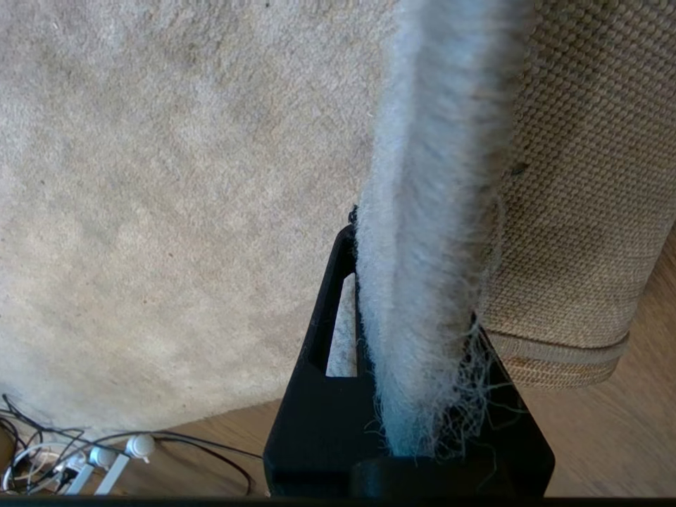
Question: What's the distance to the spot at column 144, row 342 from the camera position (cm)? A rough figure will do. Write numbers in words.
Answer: Sixty centimetres

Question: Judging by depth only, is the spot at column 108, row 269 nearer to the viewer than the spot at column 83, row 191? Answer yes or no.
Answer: No

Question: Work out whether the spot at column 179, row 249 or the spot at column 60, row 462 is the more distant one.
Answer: The spot at column 60, row 462

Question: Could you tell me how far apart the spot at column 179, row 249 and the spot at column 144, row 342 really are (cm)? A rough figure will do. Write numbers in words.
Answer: Twenty-three centimetres

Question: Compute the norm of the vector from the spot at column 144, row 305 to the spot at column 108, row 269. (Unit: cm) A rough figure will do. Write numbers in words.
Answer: Six centimetres

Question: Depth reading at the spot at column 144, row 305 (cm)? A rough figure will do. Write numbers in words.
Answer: Fifty-three centimetres

